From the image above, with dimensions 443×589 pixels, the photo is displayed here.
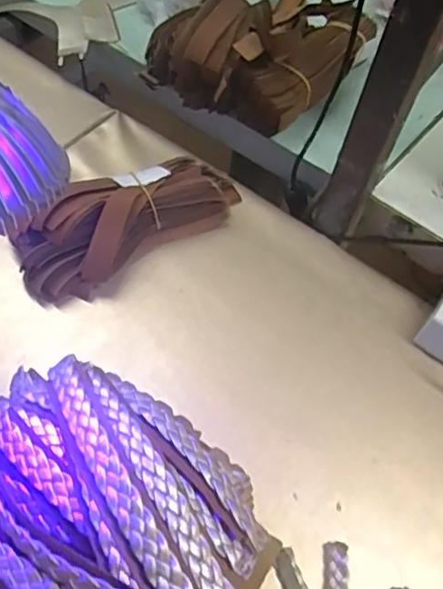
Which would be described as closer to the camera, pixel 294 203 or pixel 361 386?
pixel 361 386

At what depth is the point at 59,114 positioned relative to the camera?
0.540 metres

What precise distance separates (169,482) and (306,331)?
0.225 m

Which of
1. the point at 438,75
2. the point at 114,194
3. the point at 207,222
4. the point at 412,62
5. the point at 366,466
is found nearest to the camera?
the point at 412,62

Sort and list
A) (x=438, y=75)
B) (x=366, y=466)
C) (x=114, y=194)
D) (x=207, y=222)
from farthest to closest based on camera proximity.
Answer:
(x=438, y=75), (x=207, y=222), (x=114, y=194), (x=366, y=466)

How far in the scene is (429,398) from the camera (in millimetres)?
433

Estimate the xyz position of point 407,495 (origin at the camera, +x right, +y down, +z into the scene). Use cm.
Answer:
(12.1, 13.1, 38.9)

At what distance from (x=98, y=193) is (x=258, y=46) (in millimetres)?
191

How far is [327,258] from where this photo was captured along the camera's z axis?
49.1cm

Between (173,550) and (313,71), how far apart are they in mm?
410

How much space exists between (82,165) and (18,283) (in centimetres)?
13.9

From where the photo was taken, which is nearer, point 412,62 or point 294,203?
point 412,62

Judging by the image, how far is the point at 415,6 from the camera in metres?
0.335

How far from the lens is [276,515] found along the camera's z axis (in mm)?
375

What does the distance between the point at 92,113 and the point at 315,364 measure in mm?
321

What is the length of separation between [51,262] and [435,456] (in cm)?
30.5

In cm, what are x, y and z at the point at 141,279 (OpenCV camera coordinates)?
(-6.3, -1.2, 45.7)

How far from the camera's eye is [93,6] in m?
0.595

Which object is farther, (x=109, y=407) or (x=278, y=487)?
(x=278, y=487)

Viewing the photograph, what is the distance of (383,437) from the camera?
410 millimetres

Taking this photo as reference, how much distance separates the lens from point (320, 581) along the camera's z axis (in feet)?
1.168

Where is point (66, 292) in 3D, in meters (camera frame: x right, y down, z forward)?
(-0.117, -0.002, 0.435)

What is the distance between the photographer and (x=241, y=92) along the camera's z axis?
51.1 cm
